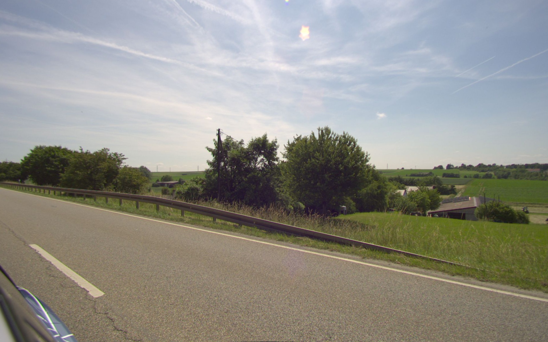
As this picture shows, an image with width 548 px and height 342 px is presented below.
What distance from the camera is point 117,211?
1344 cm

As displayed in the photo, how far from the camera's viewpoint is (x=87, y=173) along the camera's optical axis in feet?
77.4

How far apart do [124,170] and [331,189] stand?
58.2 ft

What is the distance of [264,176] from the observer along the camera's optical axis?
35111mm

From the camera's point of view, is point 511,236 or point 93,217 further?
point 511,236

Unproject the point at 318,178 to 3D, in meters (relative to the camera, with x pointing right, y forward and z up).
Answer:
(4.18, 24.19, -0.68)

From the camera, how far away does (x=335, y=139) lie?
82.6 feet

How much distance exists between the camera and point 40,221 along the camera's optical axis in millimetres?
9747

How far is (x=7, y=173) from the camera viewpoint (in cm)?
7191

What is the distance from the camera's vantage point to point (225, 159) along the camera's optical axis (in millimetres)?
36424

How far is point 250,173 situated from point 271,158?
12.4 ft

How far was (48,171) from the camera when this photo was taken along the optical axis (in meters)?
61.2

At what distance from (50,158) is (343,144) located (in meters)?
67.6

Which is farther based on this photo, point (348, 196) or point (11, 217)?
point (348, 196)

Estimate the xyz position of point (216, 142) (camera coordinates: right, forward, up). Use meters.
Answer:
(-6.59, 35.47, 3.28)

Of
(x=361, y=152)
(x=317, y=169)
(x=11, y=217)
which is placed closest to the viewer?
(x=11, y=217)

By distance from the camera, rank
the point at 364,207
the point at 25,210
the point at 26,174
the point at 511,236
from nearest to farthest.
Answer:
the point at 25,210
the point at 511,236
the point at 364,207
the point at 26,174

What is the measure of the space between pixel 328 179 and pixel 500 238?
11.4 m

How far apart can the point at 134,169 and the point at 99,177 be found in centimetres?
314

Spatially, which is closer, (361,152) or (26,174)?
(361,152)

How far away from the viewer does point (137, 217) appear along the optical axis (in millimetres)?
11275

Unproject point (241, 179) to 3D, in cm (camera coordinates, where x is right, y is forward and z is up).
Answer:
(-326, 3305, -104)

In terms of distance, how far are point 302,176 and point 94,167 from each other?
1828cm
